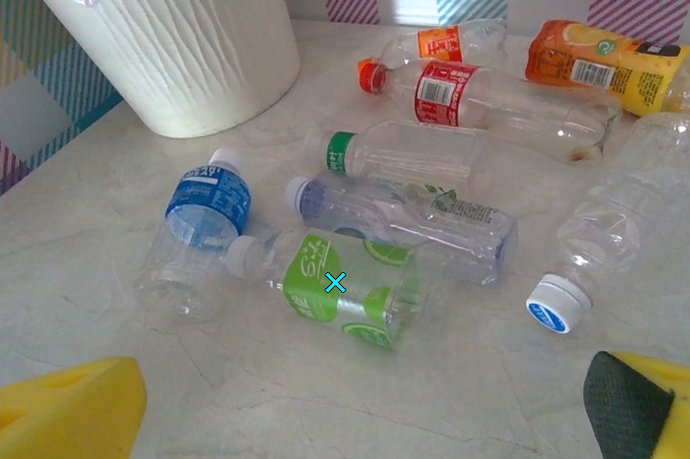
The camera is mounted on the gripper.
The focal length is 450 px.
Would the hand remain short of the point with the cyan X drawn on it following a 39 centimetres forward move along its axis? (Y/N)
N
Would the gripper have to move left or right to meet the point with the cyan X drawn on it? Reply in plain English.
The answer is left.
